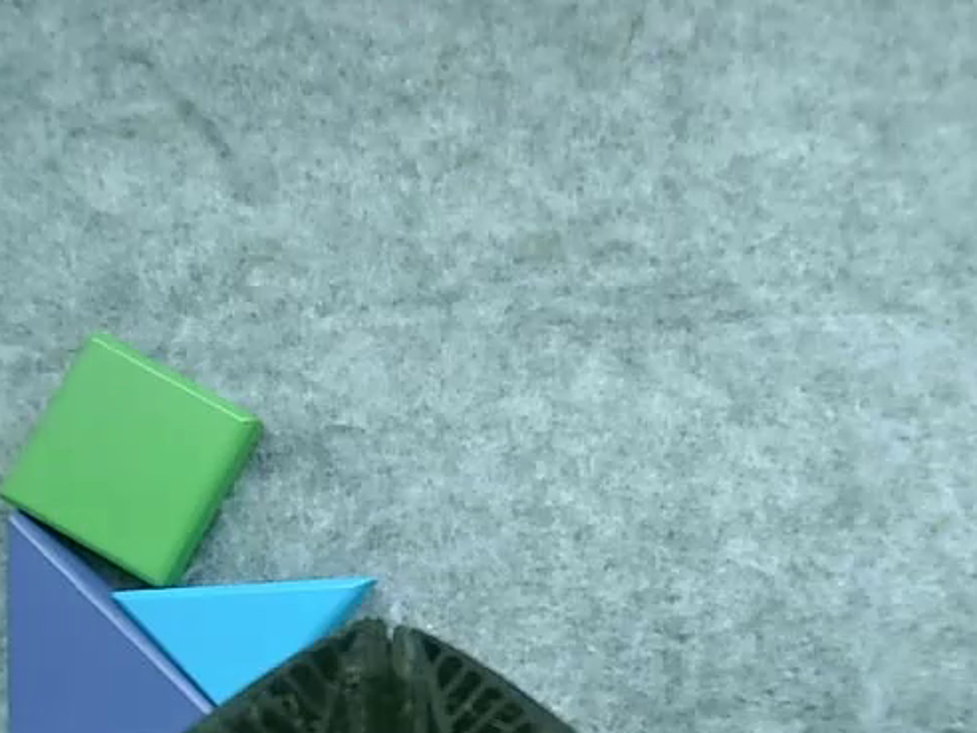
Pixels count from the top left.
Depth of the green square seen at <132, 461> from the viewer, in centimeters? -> 16.1 cm.
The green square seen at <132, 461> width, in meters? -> 0.036 m.
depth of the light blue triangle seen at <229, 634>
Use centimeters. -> 15.5 cm.
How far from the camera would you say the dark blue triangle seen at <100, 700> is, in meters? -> 0.155 m.
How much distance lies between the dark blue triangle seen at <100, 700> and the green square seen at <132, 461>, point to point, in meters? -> 0.042 m.
